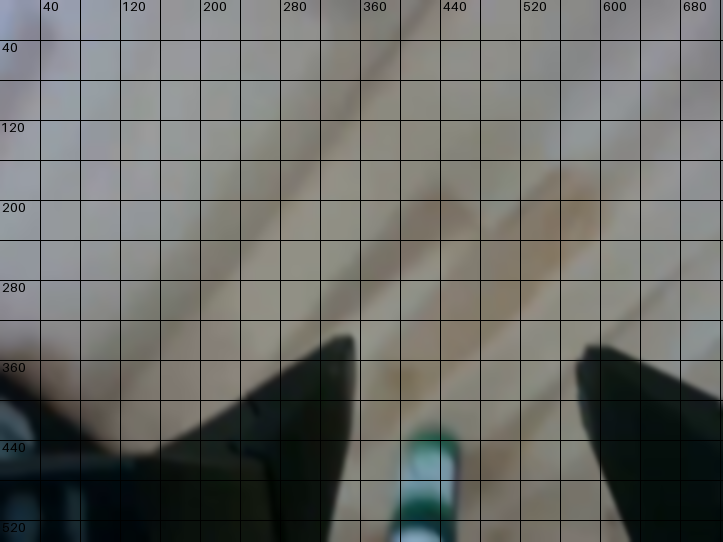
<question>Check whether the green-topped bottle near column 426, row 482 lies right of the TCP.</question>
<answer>No.</answer>
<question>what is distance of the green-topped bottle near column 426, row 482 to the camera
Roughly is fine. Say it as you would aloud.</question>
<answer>Twenty-six centimetres.</answer>
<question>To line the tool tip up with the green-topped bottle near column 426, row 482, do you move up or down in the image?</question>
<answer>Down.</answer>
